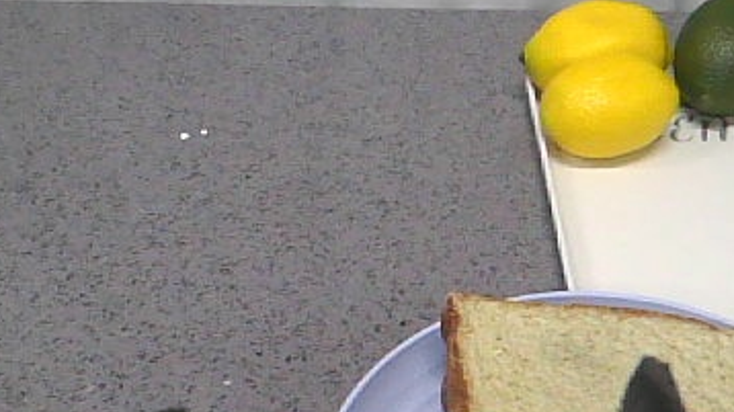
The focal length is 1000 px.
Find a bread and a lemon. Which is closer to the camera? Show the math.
Bread: at (538, 376), depth ≈ 36.3 cm
Lemon: at (609, 101), depth ≈ 55.2 cm
Comparison: 36.3 < 55.2
Closer: bread
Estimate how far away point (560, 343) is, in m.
0.38
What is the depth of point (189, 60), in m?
0.67
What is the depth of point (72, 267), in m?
0.50
